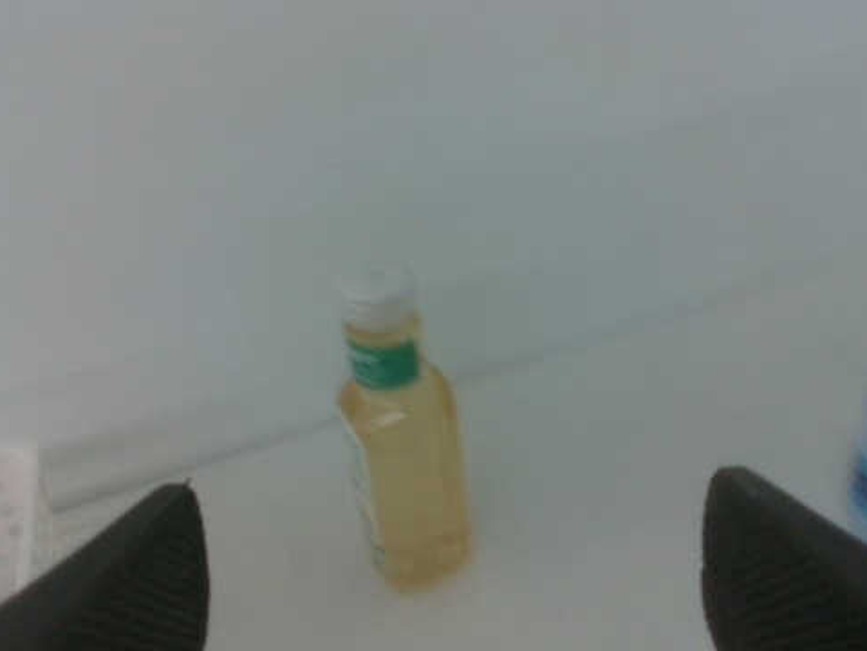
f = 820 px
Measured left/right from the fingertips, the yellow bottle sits two centimetres to the left.
